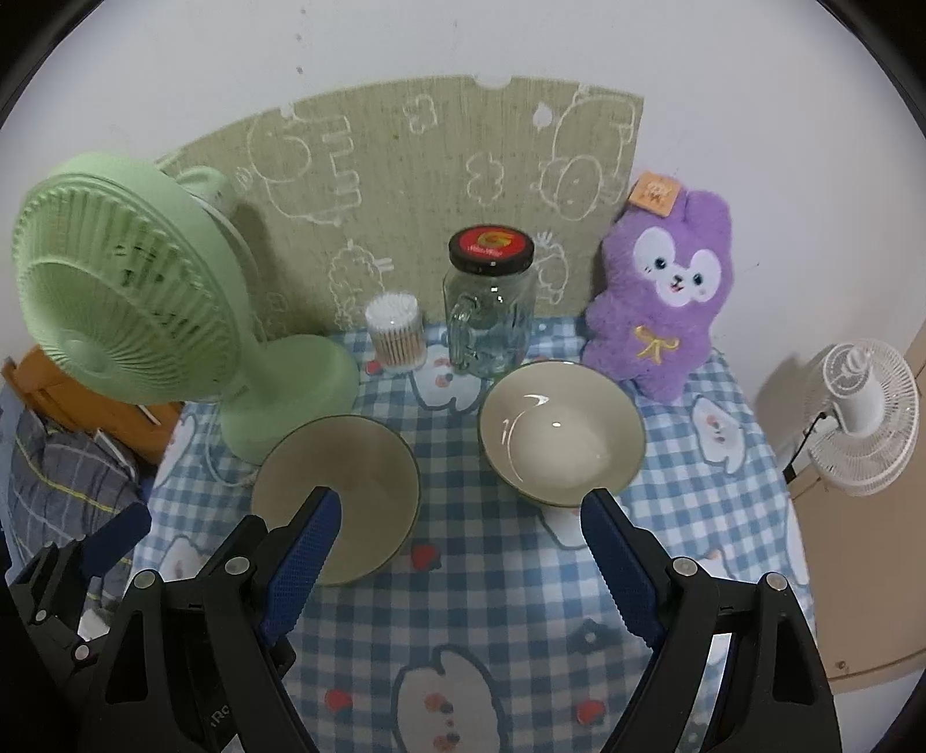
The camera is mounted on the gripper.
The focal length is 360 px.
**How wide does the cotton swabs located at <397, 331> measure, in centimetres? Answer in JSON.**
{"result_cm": 5.2}

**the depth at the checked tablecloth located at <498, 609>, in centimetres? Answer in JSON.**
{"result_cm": 23.3}

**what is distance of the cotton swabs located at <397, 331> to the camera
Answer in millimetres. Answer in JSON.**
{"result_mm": 331}

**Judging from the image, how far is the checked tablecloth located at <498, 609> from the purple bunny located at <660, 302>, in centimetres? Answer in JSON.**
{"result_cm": 29.0}

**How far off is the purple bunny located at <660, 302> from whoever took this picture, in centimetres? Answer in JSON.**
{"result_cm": 27.7}

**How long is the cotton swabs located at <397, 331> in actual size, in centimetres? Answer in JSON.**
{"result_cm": 8.1}

